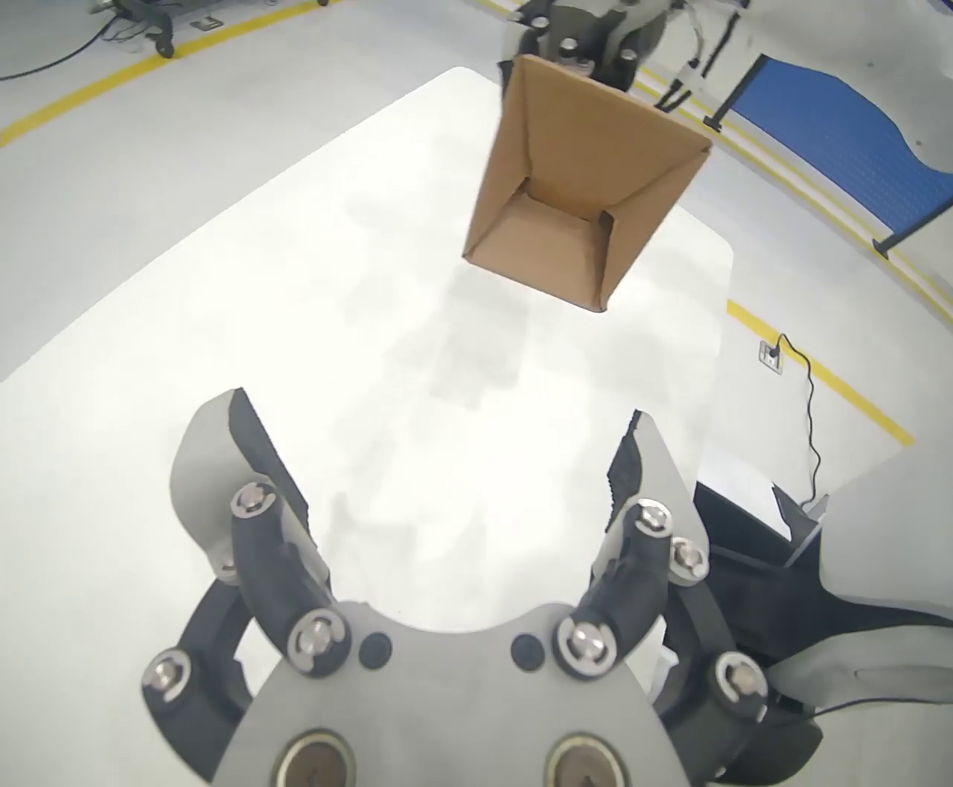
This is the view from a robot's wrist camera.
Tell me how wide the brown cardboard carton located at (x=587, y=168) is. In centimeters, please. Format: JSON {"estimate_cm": 7.8}
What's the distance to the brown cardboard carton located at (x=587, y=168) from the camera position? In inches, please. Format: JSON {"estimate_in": 5.9}
